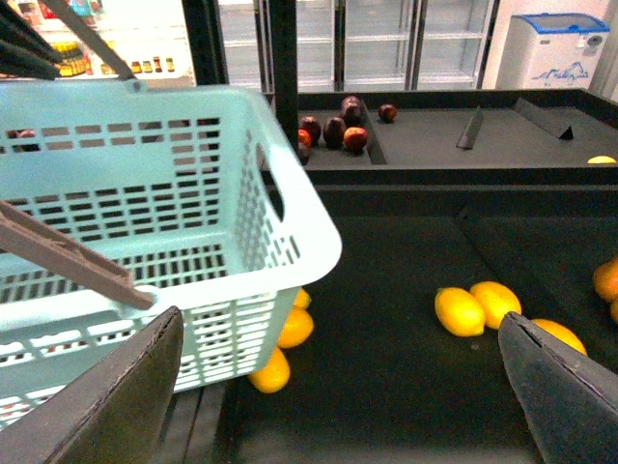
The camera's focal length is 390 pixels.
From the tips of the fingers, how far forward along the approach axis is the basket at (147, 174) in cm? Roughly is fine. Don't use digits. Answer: thirty-three centimetres
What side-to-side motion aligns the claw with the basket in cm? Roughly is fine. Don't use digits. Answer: left by nineteen centimetres
